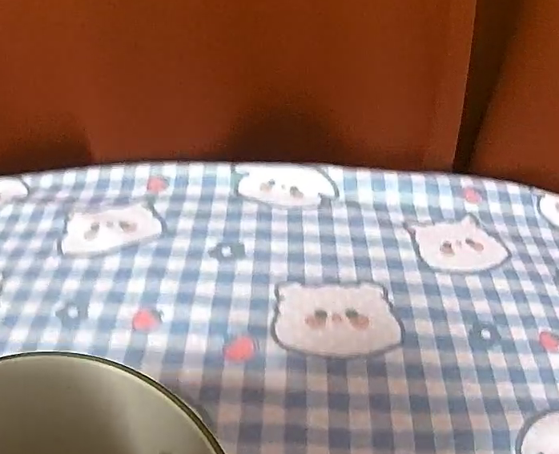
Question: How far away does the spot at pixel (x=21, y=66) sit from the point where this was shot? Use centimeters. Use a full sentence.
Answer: Measured from the camera, the spot at pixel (x=21, y=66) is 45 centimeters away.

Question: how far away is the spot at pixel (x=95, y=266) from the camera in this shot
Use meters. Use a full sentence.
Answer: The distance from the camera to the spot at pixel (x=95, y=266) is 0.42 meters.

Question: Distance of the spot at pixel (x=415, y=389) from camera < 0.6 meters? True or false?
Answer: true

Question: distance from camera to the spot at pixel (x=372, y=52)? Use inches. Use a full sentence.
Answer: The spot at pixel (x=372, y=52) has a depth from the camera of 18 inches.

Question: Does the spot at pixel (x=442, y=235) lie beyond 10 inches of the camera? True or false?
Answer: true

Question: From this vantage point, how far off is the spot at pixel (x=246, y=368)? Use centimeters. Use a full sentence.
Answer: The range from the camera to the spot at pixel (x=246, y=368) is 34 centimeters.

